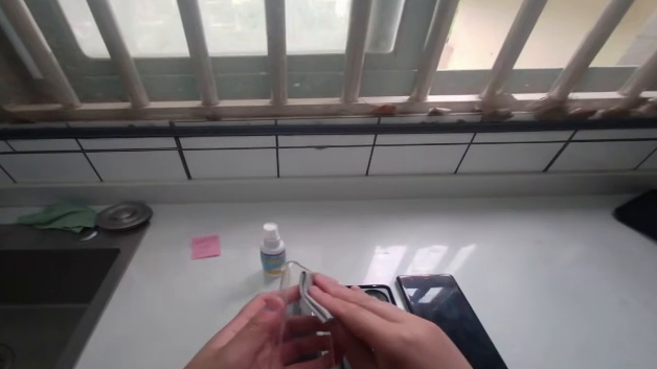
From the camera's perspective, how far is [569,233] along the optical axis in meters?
0.573

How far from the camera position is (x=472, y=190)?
61.0 centimetres

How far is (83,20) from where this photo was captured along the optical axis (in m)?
4.221

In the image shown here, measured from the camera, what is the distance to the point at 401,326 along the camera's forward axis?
0.875 ft

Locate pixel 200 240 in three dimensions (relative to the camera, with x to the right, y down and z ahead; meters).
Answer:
(-0.193, 0.113, 0.481)

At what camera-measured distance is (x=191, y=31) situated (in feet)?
1.270

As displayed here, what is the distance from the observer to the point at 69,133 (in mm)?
446

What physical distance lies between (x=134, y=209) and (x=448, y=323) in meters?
0.488

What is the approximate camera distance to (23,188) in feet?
1.707

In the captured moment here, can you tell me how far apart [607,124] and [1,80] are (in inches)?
34.52

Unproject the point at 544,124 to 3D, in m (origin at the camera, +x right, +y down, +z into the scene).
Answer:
(0.311, -0.117, 0.543)

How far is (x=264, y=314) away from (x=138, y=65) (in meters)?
0.432

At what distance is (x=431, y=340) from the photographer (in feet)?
0.860

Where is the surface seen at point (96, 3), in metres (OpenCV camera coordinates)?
(-0.266, -0.276, 0.351)

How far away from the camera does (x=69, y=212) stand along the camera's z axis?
0.477 m
